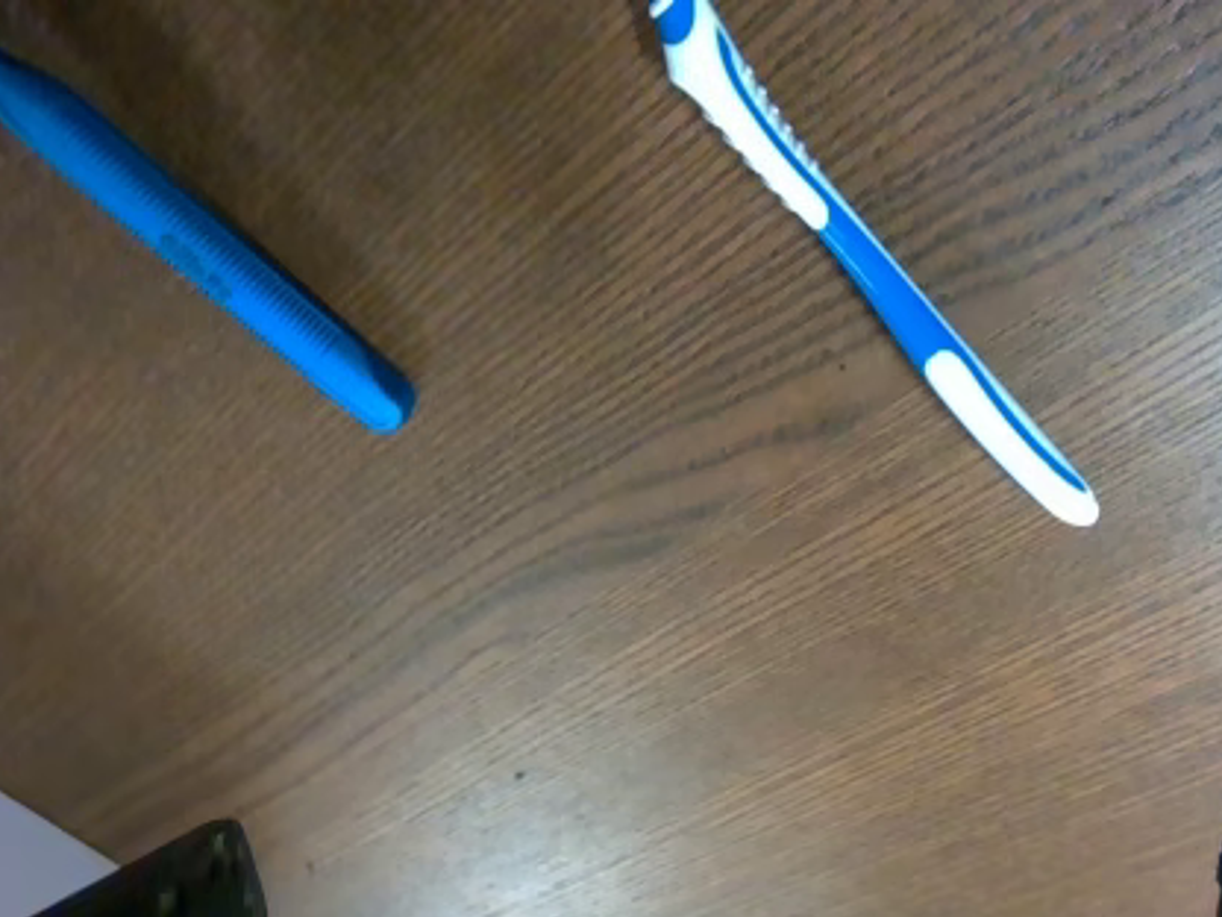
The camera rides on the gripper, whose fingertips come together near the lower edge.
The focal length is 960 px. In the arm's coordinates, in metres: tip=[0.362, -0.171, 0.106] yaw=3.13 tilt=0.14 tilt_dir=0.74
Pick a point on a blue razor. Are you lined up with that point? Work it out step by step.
Blue razor: pixel (4, 83)
Going straight down, the gripper lands at: (777, 417)
Gap right in the image ≈ -0.132 m
Gap up in the image ≈ 0.063 m
Image right, in the arm's axes = (cos(yaw), sin(yaw)) = (cos(3.13), sin(3.13)) = (-1.000, 0.012)
Image up, in the arm's axes = (-sin(yaw), cos(yaw)) = (-0.012, -1.000)
Move = gap right * image right + gap up * image up = -0.132 * (-1.000, 0.012) + 0.063 * (-0.012, -1.000) = (0.131, -0.065) m
New position = tip + move = (0.362, -0.171) + (0.131, -0.065) = (0.493, -0.236) m
Distance to move = sqrt(0.131^2 + (-0.065)^2) = 0.146 m
Lined up (within 0.02 m)? 0.146 >= 0.02, so no
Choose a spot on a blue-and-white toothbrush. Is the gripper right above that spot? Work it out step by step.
Blue-and-white toothbrush: pixel (709, 69)
Going straight down, the gripper lands at: (777, 417)
Gap right in the image ≈ -0.013 m
Gap up in the image ≈ 0.065 m
Image right, in the arm's axes = (cos(yaw), sin(yaw)) = (cos(3.13), sin(3.13)) = (-1.000, 0.012)
Image up, in the arm's axes = (-sin(yaw), cos(yaw)) = (-0.012, -1.000)
Move = gap right * image right + gap up * image up = -0.013 * (-1.000, 0.012) + 0.065 * (-0.012, -1.000) = (0.012, -0.065) m
New position = tip + move = (0.362, -0.171) + (0.012, -0.065) = (0.374, -0.236) m
Distance to move = sqrt(0.012^2 + (-0.065)^2) = 0.066 m
Lined up (within 0.02 m)? 0.066 >= 0.02, so no
